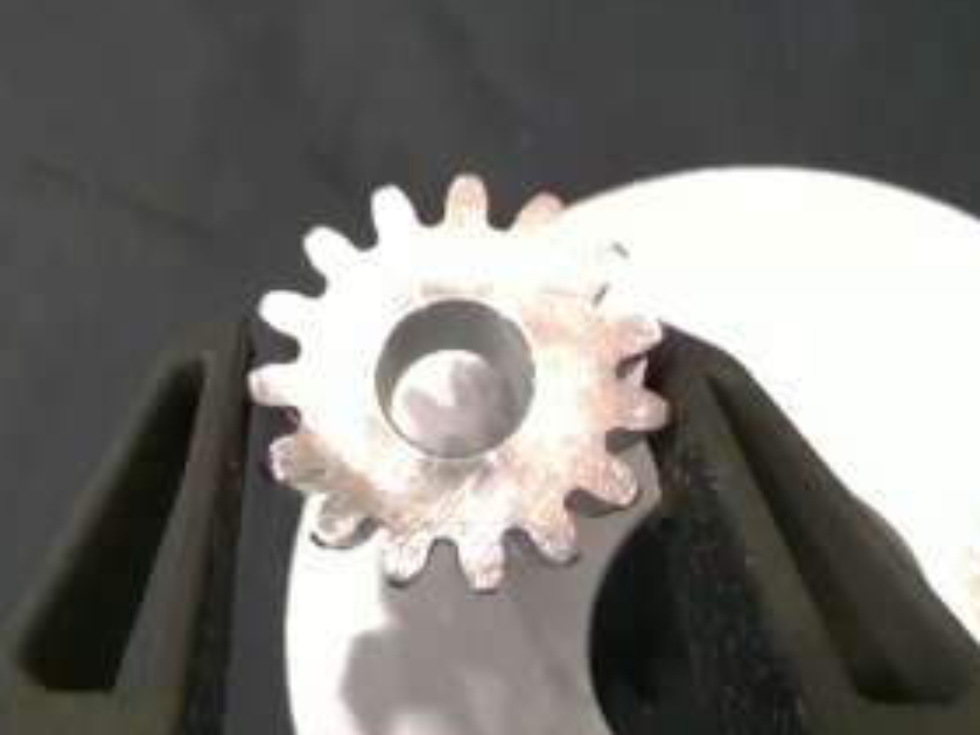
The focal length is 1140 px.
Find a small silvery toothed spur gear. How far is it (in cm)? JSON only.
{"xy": [460, 393], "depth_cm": 12.0}
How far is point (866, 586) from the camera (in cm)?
8.8
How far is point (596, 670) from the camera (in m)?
0.17
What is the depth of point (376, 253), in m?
0.11
